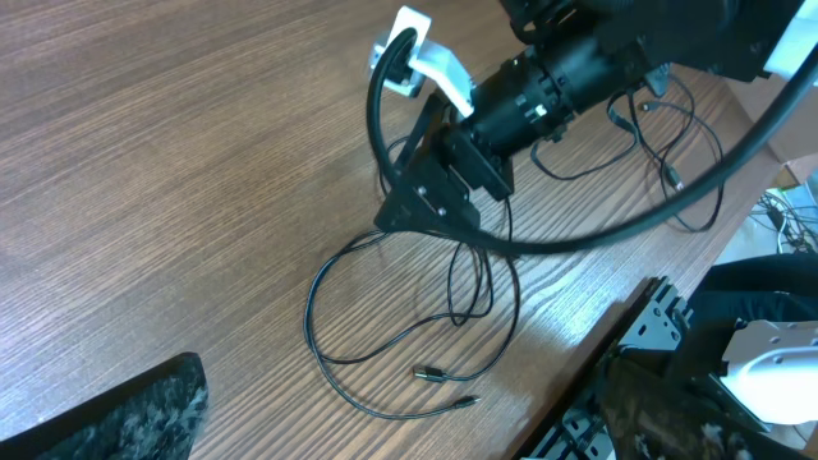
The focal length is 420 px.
(1) Give the along-axis distance from the fingertip plane to the small plug located at (427, 372).
Solution: 0.233 m
(2) I'm aiming for the small plug located at (427, 372): left or right from here?
Solution: right
